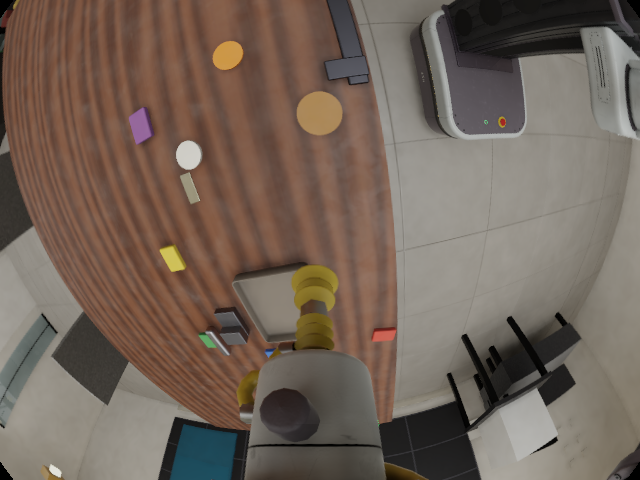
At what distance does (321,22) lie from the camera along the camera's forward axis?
8.46 inches

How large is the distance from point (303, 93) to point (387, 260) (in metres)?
0.298

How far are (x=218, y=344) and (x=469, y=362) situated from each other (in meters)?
2.783

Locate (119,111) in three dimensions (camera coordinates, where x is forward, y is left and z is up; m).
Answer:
(0.248, 0.337, 0.216)

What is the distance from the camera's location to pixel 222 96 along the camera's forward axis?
0.262 m

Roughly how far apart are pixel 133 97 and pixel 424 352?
2.397 metres

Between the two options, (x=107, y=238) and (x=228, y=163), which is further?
(x=107, y=238)

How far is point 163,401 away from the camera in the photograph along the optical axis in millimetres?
2792

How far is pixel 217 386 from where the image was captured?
25.79 inches

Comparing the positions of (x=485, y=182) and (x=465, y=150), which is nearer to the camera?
(x=465, y=150)

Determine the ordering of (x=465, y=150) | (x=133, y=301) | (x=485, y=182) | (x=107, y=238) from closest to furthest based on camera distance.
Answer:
(x=107, y=238) < (x=133, y=301) < (x=465, y=150) < (x=485, y=182)

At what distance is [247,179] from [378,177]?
7.52 inches

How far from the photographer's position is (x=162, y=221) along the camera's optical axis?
13.85 inches

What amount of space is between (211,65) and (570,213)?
8.043ft

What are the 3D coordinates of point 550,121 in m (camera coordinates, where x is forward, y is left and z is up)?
(0.844, -1.491, 0.767)

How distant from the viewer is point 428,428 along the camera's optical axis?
1.957 m

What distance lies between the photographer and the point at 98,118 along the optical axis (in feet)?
0.805

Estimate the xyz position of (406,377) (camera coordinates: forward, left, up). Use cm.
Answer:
(207.7, -91.7, -145.8)

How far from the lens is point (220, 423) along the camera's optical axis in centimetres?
92.8

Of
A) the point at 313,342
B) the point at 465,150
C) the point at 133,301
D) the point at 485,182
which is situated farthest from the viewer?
the point at 485,182

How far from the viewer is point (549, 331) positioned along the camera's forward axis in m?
2.050

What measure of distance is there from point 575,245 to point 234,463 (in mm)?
4662

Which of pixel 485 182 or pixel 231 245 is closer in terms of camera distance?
pixel 231 245
